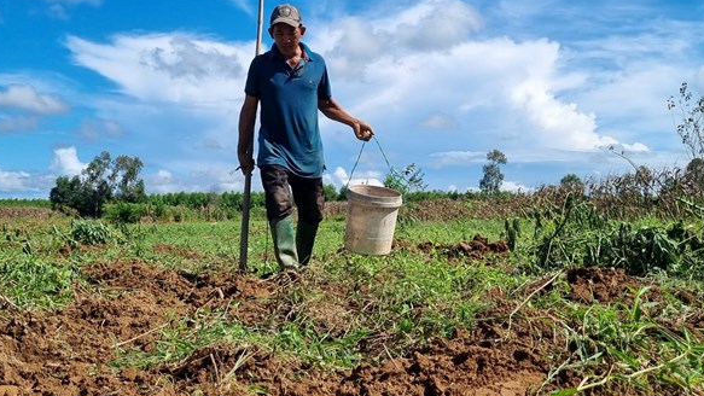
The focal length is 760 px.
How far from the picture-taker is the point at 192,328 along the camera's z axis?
3862 millimetres

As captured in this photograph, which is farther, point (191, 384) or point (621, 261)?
point (621, 261)

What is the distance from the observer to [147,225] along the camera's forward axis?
1537cm

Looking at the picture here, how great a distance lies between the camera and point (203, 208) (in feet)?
74.1

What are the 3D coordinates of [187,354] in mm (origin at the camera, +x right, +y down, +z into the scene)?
(-701, 666, 3240)

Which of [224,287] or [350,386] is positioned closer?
[350,386]

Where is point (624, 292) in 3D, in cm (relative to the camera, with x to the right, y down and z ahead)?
(139, 48, 395)

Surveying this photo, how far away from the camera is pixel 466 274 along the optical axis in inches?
181

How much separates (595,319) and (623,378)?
0.51 meters

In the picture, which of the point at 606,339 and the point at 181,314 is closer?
the point at 606,339

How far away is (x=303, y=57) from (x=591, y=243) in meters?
2.42

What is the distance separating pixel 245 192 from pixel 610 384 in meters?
3.90

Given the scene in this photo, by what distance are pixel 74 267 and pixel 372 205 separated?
88.2 inches

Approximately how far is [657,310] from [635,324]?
0.72 metres

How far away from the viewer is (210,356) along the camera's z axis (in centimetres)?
294

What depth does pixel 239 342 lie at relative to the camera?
313cm

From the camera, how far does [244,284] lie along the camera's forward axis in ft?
15.5

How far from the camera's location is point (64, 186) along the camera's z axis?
22.5 m

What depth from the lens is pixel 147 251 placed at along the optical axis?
7.41m

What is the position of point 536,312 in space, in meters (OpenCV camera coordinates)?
(0.76, 0.47, 3.17)

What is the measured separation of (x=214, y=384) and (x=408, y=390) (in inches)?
27.6

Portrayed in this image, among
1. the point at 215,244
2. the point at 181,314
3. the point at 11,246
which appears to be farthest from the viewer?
the point at 215,244

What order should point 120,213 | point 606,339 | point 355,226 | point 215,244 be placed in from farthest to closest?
point 120,213 > point 215,244 > point 355,226 > point 606,339
